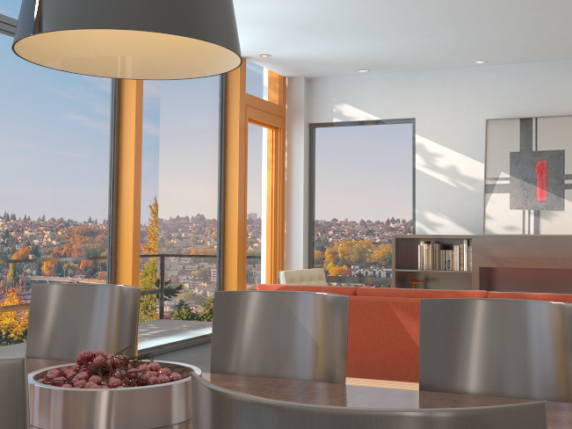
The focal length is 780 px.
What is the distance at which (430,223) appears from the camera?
9230mm

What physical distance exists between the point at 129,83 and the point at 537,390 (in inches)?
214

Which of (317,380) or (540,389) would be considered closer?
(540,389)

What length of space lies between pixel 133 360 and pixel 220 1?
39.5 inches

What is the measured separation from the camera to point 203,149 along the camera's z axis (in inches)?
330

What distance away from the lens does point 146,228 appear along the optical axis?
7.41m

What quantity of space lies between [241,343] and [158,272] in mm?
5102

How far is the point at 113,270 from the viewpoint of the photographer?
6908 mm

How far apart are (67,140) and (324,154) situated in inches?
165

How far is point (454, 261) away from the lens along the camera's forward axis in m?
8.47

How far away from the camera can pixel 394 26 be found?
7.36 m

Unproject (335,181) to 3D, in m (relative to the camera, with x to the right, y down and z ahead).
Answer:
(0.62, -0.42, 9.82)

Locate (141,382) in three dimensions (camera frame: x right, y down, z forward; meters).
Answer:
(-0.34, 0.40, 1.89)

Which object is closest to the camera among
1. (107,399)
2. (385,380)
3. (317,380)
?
(107,399)

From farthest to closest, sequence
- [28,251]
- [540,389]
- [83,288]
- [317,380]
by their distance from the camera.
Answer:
1. [28,251]
2. [83,288]
3. [317,380]
4. [540,389]

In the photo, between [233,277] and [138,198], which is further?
[233,277]

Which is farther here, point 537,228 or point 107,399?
point 537,228

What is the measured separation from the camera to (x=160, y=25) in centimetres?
174

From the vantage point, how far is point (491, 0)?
21.3 feet

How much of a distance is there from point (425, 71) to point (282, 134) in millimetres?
1934

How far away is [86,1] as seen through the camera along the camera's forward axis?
5.66 feet

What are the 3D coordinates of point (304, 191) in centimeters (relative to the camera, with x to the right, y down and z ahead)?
(23, -29, 980)

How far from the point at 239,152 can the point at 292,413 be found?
7888mm
